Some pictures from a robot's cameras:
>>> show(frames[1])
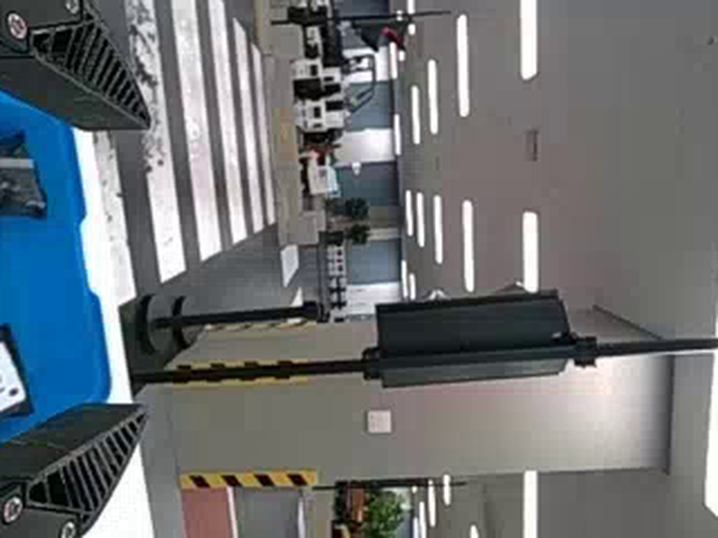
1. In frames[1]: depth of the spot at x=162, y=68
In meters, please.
Approximately 2.87 meters
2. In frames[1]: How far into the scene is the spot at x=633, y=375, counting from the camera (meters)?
Approximately 2.63 meters
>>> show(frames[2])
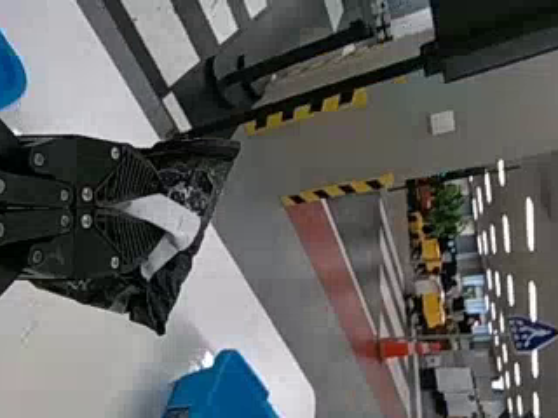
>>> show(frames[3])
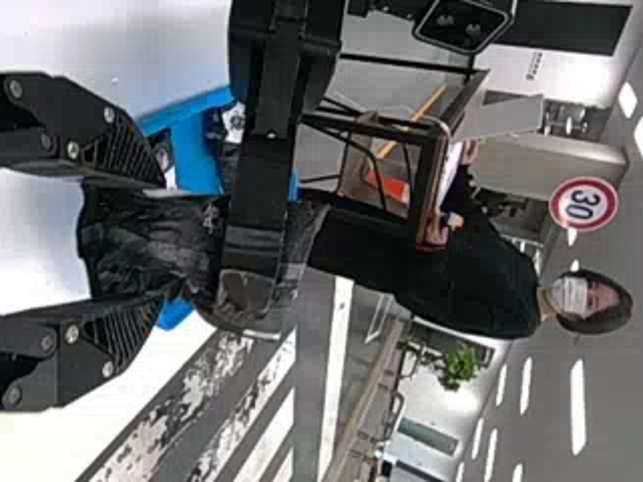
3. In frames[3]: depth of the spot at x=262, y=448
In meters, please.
Approximately 3.48 meters
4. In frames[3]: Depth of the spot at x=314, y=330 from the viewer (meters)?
Approximately 4.01 meters
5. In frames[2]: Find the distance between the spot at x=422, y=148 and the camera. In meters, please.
Approximately 2.31 meters
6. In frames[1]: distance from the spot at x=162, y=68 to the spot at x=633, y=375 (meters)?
Approximately 3.19 meters
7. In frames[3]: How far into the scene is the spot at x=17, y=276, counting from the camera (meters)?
Approximately 0.38 meters
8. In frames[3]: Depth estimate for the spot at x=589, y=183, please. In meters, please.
Approximately 3.29 meters
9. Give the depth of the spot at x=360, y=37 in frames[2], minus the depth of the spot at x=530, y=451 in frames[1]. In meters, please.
-0.64 meters
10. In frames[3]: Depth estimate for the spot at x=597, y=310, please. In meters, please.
Approximately 1.40 meters
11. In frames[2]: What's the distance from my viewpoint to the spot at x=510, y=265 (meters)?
Approximately 8.24 meters
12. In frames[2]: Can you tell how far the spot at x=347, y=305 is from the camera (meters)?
Approximately 4.06 meters
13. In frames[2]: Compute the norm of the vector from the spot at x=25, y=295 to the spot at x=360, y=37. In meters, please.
Approximately 2.12 meters
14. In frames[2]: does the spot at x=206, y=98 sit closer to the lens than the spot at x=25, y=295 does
No
